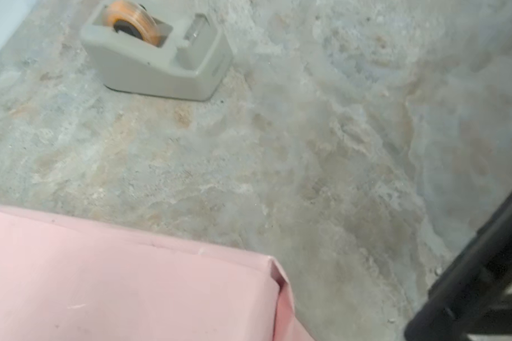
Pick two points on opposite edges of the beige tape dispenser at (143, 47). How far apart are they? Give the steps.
True span ≈ 12.3 cm
Edges: (80, 33), (227, 67)
Span in pixels = √((227 - 80)² + (67 - 33)²) = 151 px
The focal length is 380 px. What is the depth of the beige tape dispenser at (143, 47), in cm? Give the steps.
Depth = focal length × true span / span in pixels = 380 × 12.3 / 151 = 31.0 cm
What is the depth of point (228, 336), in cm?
13.3
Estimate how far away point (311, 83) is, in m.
0.271
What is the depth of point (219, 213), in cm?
24.7
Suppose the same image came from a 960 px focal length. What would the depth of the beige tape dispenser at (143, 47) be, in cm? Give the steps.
Depth = focal length × true span / span in pixels = 960 × 12.3 / 151 = 78.2 cm
